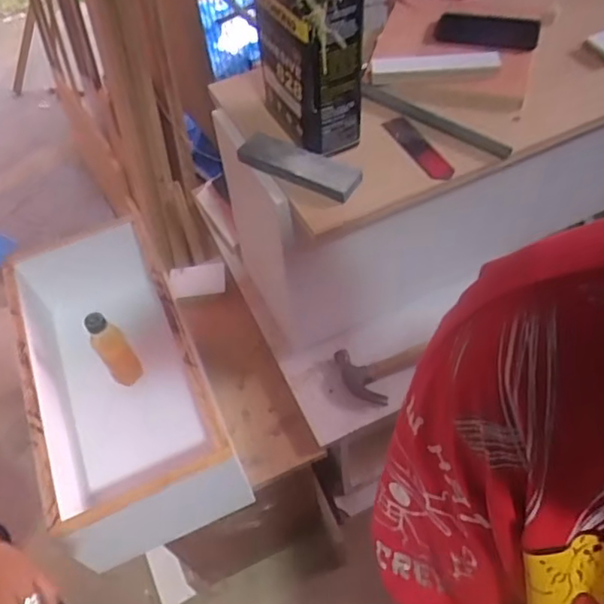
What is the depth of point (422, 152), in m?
0.860
